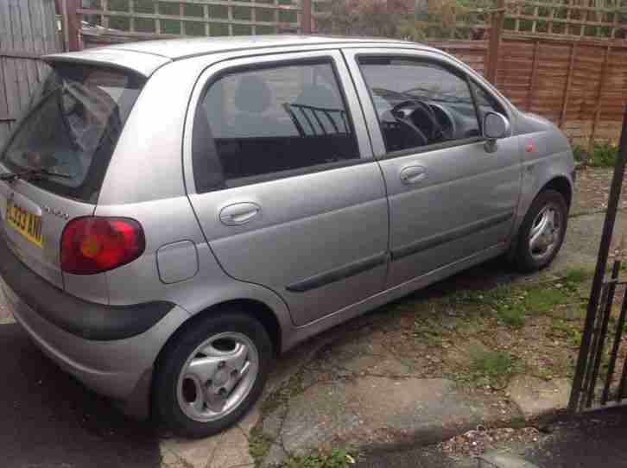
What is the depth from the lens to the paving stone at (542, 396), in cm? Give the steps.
Opposite edges: (506, 394), (569, 397)
Actual size across the view ~ 31.9 cm
Apparent size = sqrt((569 - 506)**2 + (397 - 394)**2) = 63 px
Focal length ~ 610 px
Depth = focal length * actual size / apparent size = 610 * 31.9 / 63 = 308.9 cm
